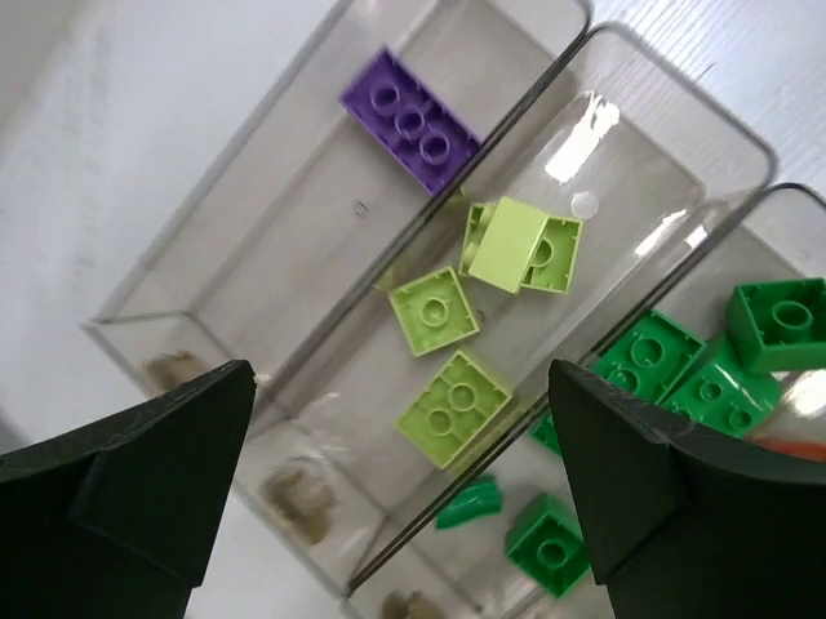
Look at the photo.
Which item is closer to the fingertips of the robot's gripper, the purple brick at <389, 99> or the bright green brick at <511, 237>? the bright green brick
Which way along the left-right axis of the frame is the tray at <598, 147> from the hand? right
